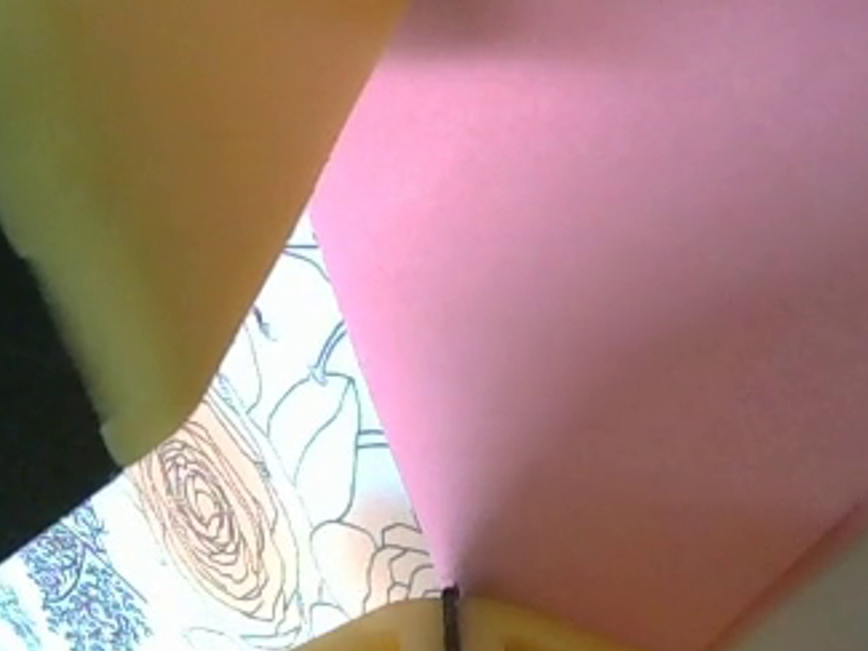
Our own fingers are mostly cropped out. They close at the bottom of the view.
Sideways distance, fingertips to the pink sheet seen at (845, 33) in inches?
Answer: Right by 0.8 in
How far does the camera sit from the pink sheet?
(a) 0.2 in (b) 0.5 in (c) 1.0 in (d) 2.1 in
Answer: d
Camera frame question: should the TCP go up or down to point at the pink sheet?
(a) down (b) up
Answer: b
